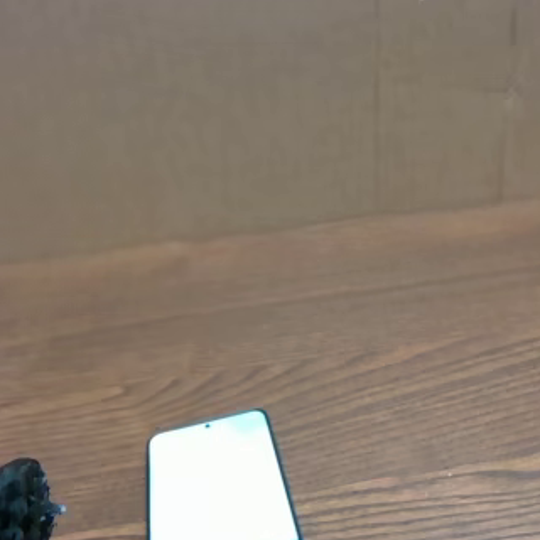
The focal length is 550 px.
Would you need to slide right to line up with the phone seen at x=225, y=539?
No
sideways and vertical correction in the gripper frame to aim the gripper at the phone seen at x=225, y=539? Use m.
You'd move 0.046 meters left and 0.154 meters down.
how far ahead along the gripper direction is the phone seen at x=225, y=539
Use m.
Still 0.118 meters.
